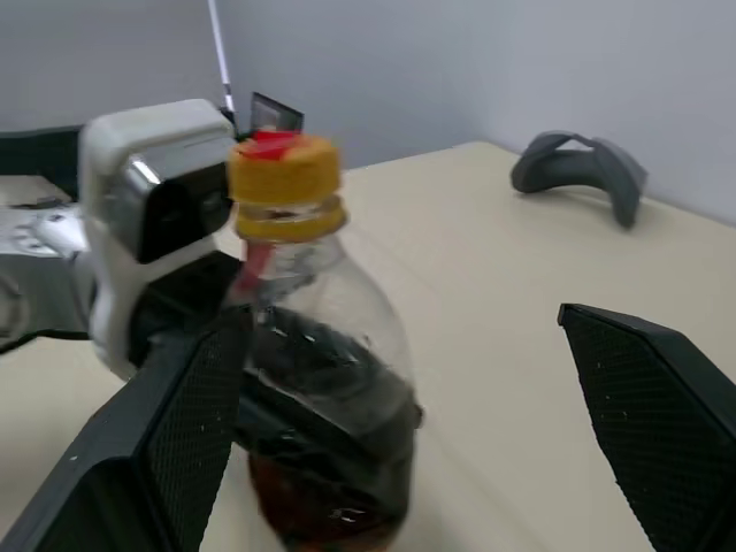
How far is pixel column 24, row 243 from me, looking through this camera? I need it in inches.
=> 7.2 inches.
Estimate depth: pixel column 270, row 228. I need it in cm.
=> 11.1 centimetres.
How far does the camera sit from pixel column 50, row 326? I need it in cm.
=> 20.0 centimetres.
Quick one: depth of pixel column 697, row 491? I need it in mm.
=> 62 millimetres.
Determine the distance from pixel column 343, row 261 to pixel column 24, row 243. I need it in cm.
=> 14.3 centimetres.
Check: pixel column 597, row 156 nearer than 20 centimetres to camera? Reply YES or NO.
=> NO.
